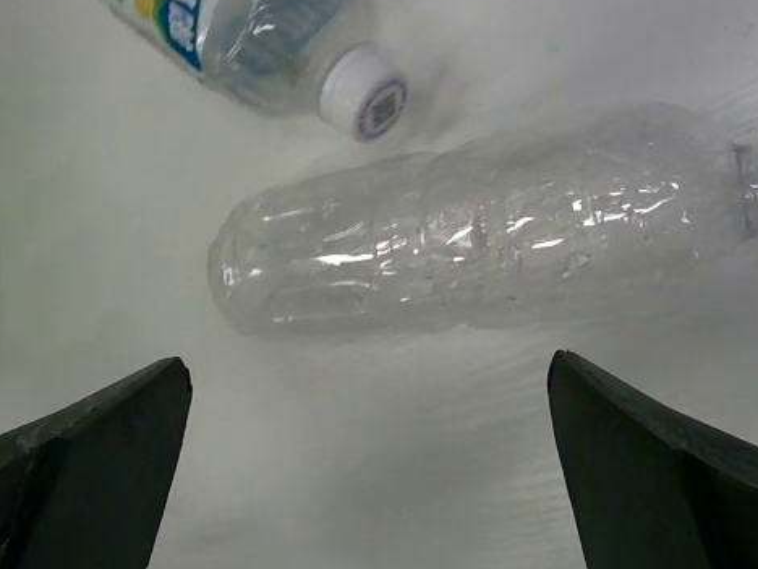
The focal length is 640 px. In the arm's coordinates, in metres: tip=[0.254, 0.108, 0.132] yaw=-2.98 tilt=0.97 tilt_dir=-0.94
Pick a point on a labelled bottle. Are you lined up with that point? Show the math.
Labelled bottle: at (242, 2)
Going straight down, the gripper lands at: (535, 328)
Gap right in the image ≈ -0.078 m
Gap up in the image ≈ 0.114 m
Image right, in the arm's axes = (cos(yaw), sin(yaw)) = (cos(-2.98), sin(-2.98)) = (-0.987, -0.161)
Image up, in the arm's axes = (-sin(yaw), cos(yaw)) = (0.161, -0.987)
Move = gap right * image right + gap up * image up = -0.078 * (-0.987, -0.161) + 0.114 * (0.161, -0.987) = (0.095, -0.100) m
Target = tip + move = (0.254, 0.108) + (0.095, -0.100) = (0.349, 0.008) m
Distance to move = sqrt(0.095^2 + (-0.100)^2) = 0.138 m
Lined up (within 0.02 m)? 0.138 >= 0.02, so no
